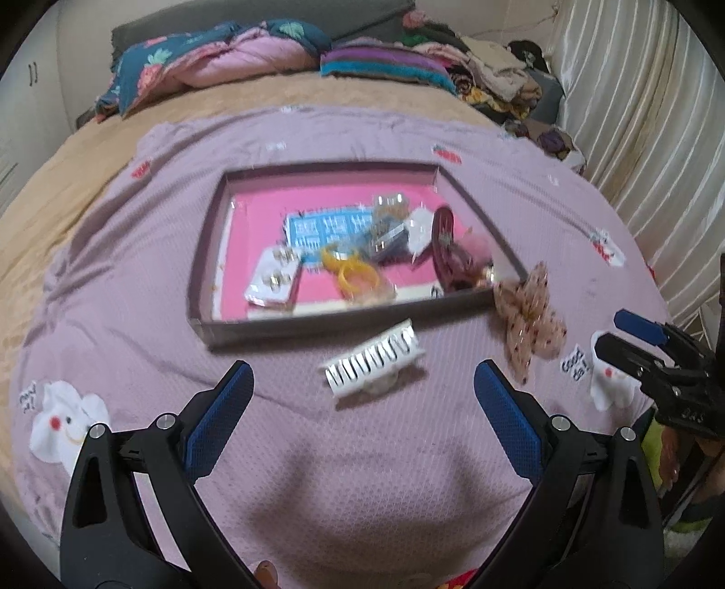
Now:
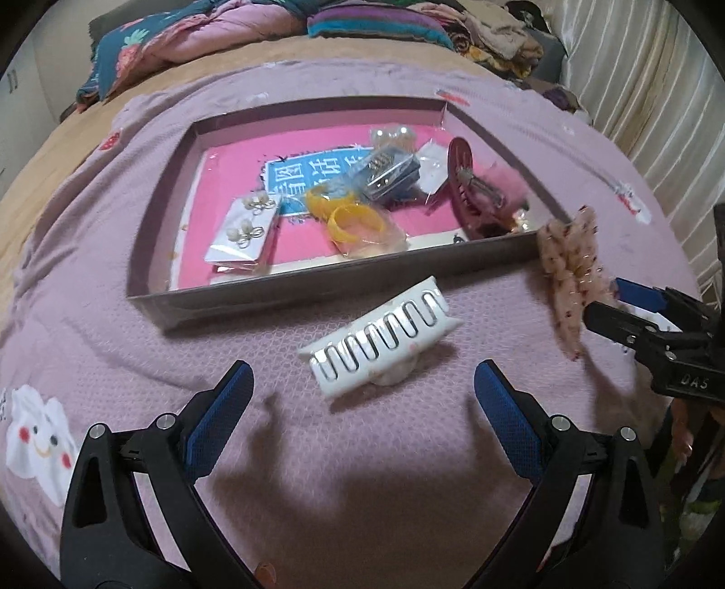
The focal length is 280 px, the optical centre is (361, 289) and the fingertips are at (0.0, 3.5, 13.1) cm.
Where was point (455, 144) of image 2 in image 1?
[439, 212]
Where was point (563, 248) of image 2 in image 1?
[515, 299]
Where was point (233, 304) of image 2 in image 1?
[268, 332]
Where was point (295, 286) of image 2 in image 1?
[314, 323]
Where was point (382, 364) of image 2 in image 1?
[373, 377]
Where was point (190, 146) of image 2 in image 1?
[222, 193]
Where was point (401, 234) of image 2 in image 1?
[391, 288]
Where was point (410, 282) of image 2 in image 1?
[394, 322]
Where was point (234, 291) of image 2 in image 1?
[271, 324]
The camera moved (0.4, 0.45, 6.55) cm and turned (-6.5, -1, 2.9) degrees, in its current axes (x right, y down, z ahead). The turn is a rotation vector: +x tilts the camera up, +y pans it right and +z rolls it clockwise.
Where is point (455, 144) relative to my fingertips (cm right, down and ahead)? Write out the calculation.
In image 1: (439, 212)
Lens distortion: too large to triangulate
Depth ≈ 20.5 cm
Right of the camera ≈ 7.9 cm
Down from the camera ≈ -12.3 cm
From the fingertips = (right, down, depth) − fingertips = (7.9, -12.3, 20.5) − (0.0, 3.5, 13.1) = (7.9, -15.8, 7.4) cm
Would the fingertips close on that exact spot? no
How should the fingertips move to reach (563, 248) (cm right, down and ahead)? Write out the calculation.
In image 1: (515, 299)
Lens distortion: too large to triangulate
Depth ≈ 14.7 cm
Right of the camera ≈ 13.2 cm
Down from the camera ≈ -2.7 cm
From the fingertips = (right, down, depth) − fingertips = (13.2, -2.7, 14.7) − (0.0, 3.5, 13.1) = (13.2, -6.2, 1.6) cm
Would the fingertips close on that exact spot? no
